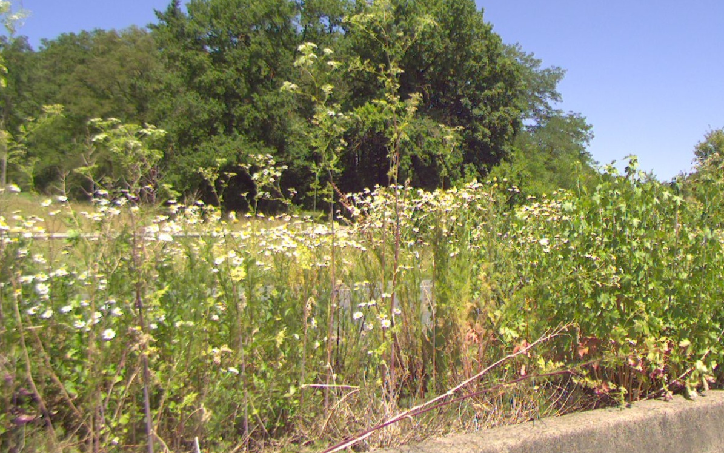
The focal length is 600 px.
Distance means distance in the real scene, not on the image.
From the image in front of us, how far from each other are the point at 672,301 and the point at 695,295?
0.19m

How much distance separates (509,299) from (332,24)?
7.70 feet

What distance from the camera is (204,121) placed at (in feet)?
141

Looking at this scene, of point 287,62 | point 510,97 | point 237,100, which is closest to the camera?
point 287,62

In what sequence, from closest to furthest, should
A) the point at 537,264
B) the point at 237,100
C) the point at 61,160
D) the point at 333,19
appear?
1. the point at 333,19
2. the point at 537,264
3. the point at 237,100
4. the point at 61,160

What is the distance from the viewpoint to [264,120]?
49.5 metres

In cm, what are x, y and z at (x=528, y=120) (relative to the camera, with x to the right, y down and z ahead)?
(1865, -1138, 6535)

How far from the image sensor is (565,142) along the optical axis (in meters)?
58.0

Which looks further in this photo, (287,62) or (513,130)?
(513,130)

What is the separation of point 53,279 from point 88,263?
1945 cm

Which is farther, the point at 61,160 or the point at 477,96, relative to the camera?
the point at 61,160

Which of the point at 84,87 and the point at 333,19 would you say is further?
the point at 84,87

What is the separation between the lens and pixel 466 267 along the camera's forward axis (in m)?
3.17

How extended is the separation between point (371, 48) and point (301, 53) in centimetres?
27

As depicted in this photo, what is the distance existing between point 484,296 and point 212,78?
45428mm

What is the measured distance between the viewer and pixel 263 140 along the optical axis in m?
49.9

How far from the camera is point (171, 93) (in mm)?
43748

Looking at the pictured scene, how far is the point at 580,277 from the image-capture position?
2.39 m

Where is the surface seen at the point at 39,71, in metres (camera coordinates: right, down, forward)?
(-40.09, -18.65, 78.10)

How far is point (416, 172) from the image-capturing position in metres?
45.4

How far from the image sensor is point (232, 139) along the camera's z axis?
134 ft

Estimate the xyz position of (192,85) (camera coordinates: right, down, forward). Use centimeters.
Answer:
(-1215, -978, 4429)

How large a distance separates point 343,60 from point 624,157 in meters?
1.14
